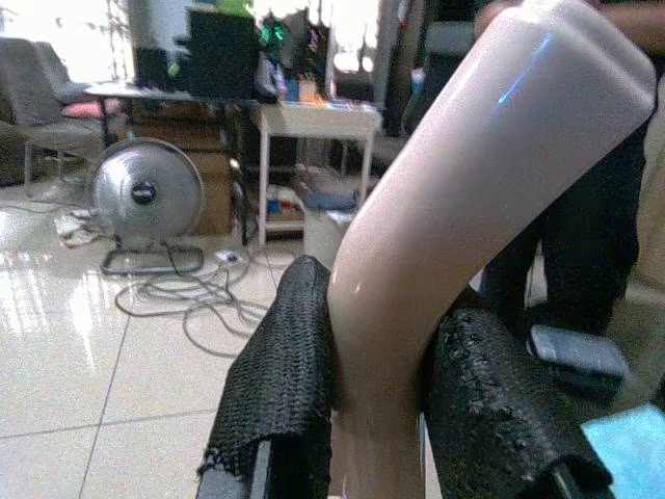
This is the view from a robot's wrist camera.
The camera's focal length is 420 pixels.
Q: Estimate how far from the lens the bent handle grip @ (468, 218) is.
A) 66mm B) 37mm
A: A
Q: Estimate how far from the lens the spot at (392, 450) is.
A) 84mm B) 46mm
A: A
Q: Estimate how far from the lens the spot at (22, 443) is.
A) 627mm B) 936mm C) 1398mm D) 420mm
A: B
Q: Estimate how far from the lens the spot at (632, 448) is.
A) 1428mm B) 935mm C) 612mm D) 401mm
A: C
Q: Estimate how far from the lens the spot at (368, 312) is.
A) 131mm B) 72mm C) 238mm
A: B
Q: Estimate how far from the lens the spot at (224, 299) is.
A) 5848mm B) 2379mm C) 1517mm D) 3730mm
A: C
